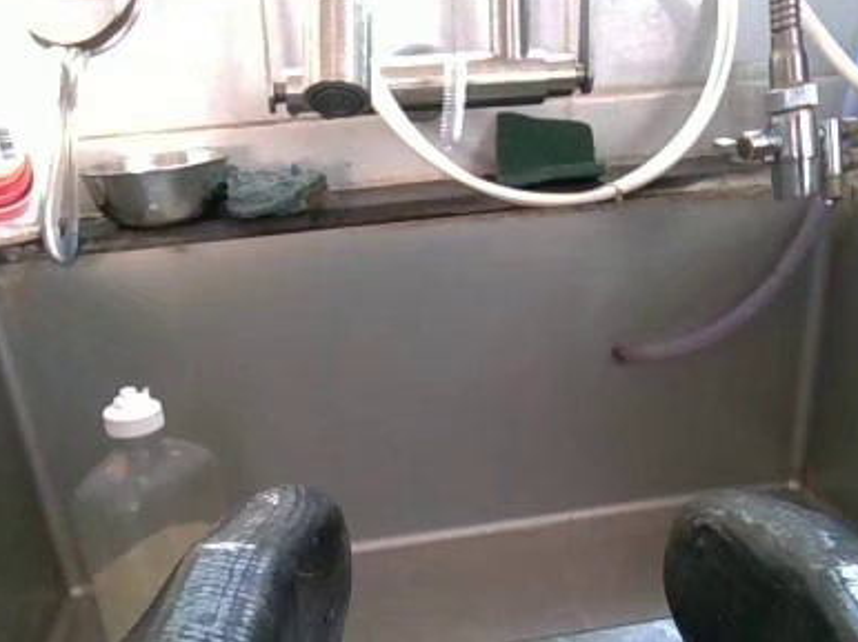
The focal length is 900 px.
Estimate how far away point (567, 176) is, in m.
0.526
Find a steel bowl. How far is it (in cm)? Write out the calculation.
Pixel: (143, 189)
Endpoints: (91, 196), (222, 182)
Apparent size = sqrt((222 - 91)^2 + (196 - 182)^2) = 132 px
Actual size ≈ 7.1 cm
Depth = focal length * actual size / apparent size = 900 * 7.1 / 132 = 48.4 cm
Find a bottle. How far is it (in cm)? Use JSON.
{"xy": [152, 500], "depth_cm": 45.8}
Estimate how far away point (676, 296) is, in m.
0.565
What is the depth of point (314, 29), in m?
0.293
